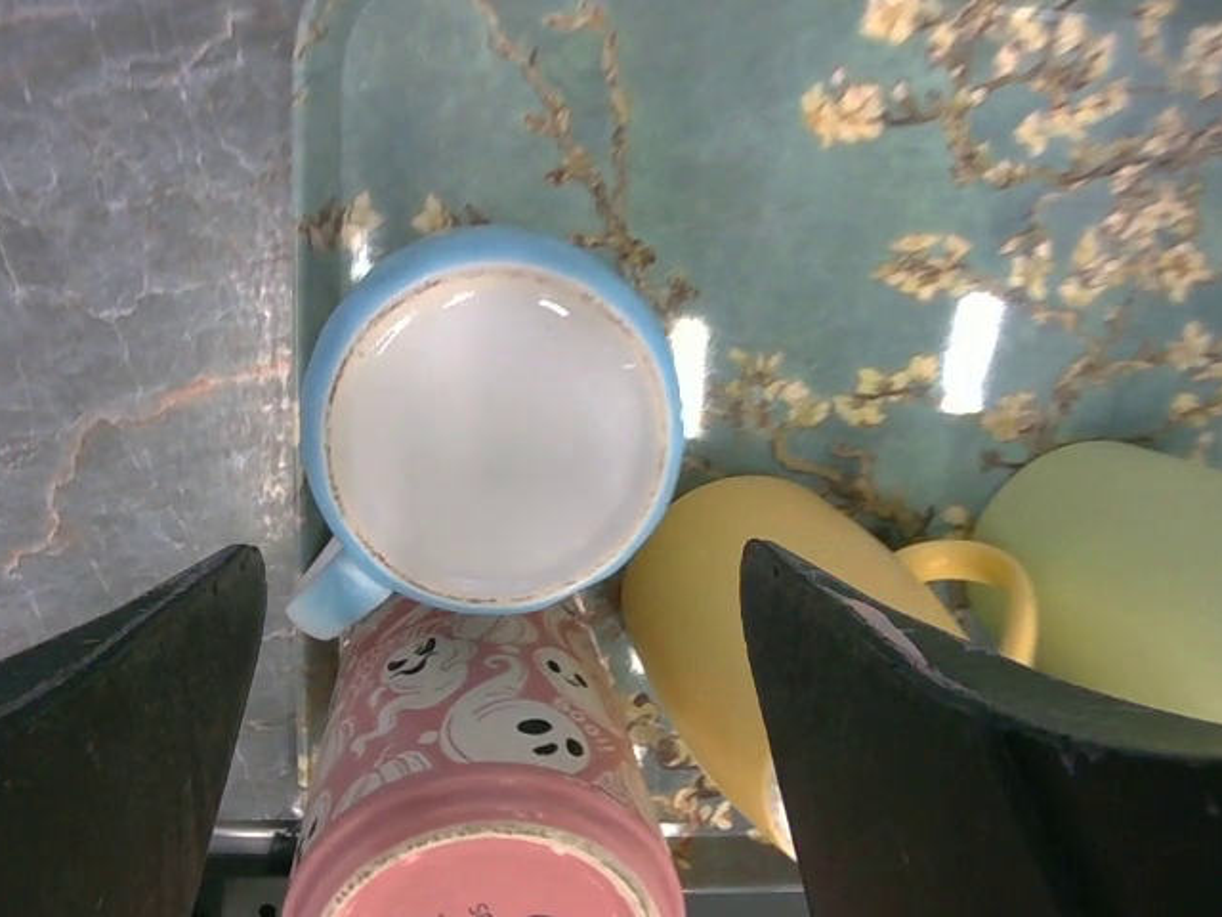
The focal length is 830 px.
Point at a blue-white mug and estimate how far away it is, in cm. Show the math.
Position in the image: (487, 390)
Edge pixels: (449, 234), (498, 613)
Apparent span = √((498 − 449)² + (613 − 234)²) = 382 px
Actual span ≈ 7.8 cm
Distance from the camera = focal length × actual span / apparent span = 830 × 7.8 / 382 = 16.9 cm
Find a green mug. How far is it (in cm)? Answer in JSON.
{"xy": [1156, 543], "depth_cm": 22.2}
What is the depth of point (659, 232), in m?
0.246
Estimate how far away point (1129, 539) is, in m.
0.228
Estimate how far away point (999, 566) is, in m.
0.247
